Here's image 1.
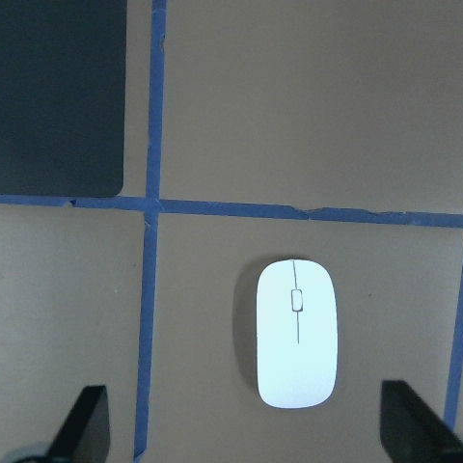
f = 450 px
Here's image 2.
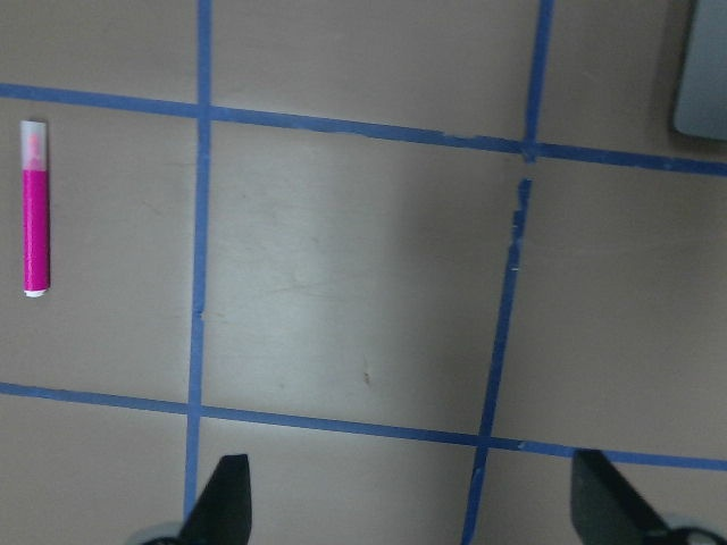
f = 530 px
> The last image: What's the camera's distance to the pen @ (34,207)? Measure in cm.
37.9 cm
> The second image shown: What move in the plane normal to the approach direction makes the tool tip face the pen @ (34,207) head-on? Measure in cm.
25.3 cm left and 8.3 cm up
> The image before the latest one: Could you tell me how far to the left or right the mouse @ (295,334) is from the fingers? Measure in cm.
5.1 cm right
